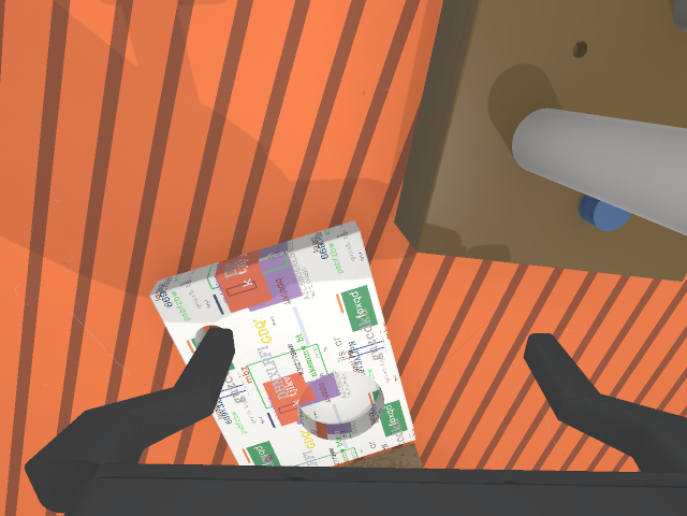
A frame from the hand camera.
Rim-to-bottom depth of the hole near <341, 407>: 9 mm
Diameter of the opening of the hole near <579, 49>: 4 mm
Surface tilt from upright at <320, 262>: 90°
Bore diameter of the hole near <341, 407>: 37 mm
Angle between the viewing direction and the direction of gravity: 25°
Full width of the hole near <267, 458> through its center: 5 mm
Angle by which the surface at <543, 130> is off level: 90°
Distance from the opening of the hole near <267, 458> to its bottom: 3 mm
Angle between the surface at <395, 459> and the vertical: 0°
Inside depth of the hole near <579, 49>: 4 mm
